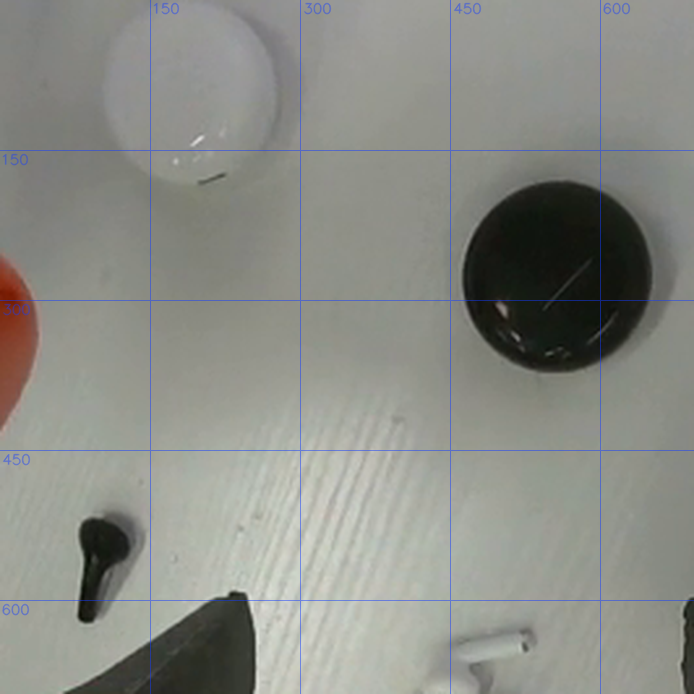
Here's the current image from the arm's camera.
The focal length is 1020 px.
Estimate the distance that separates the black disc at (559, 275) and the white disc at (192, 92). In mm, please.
113 mm
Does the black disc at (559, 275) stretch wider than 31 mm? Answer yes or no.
Yes
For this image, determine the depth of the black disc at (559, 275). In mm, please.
257 mm
